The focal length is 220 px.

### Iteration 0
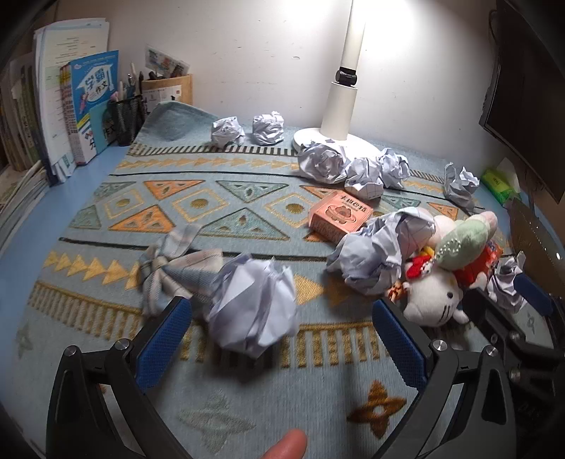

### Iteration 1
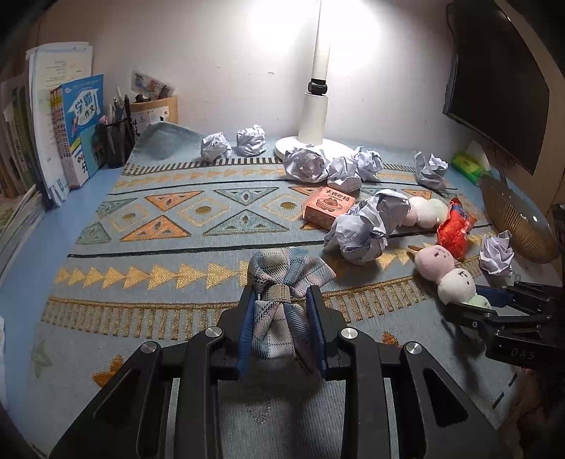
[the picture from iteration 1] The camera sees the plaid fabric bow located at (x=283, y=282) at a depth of 12.3 cm.
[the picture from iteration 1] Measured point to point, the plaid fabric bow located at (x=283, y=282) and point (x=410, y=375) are 8.5 cm apart.
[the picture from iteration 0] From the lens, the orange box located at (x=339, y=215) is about 18.9 cm away.
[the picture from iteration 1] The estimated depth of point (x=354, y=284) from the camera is 17.5 cm.
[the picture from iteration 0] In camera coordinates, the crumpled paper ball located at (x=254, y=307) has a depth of 9.5 cm.
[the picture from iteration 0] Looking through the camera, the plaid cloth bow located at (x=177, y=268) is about 12.7 cm away.
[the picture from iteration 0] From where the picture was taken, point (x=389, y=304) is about 9.4 cm away.
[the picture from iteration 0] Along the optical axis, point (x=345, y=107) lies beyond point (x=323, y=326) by 16.1 cm.
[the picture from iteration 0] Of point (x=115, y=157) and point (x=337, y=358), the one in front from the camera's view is point (x=337, y=358).
